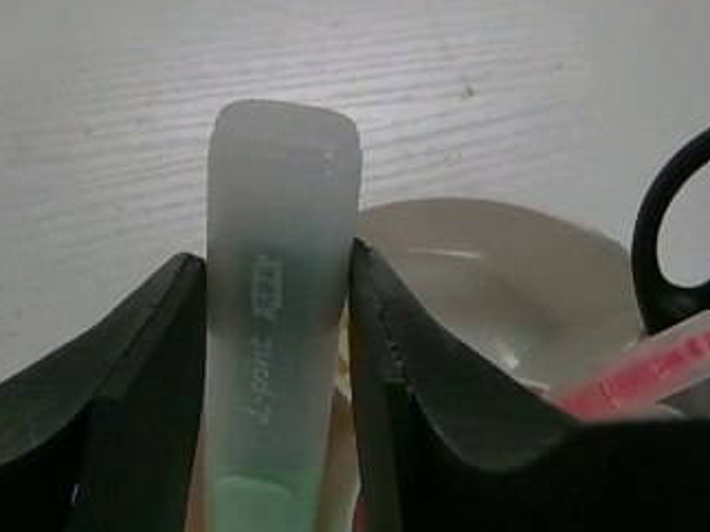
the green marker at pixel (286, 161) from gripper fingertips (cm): 2.7
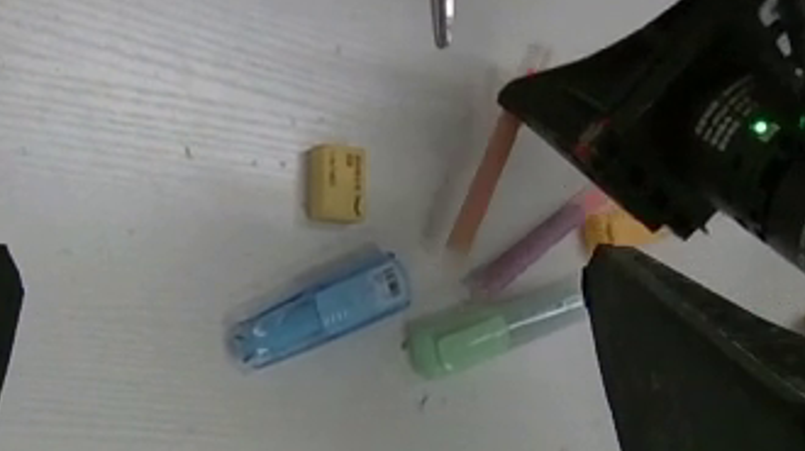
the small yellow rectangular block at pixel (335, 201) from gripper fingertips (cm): 25.6
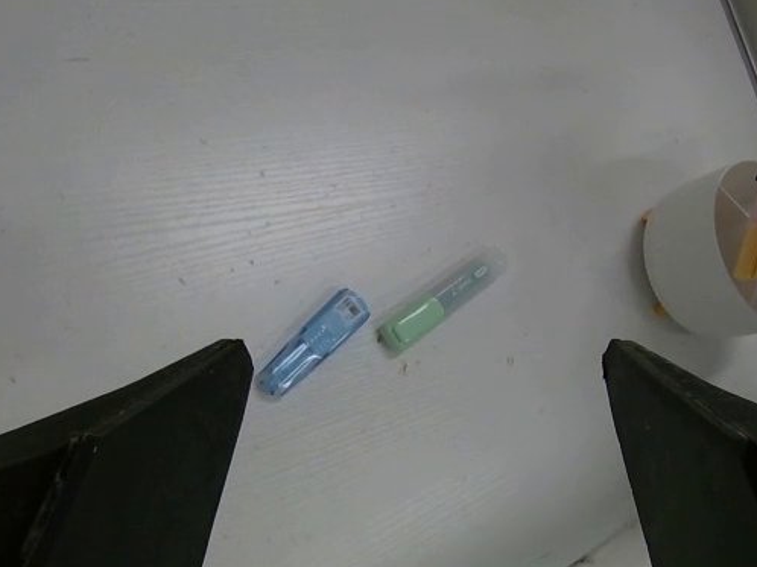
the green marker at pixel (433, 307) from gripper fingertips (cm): 27.2
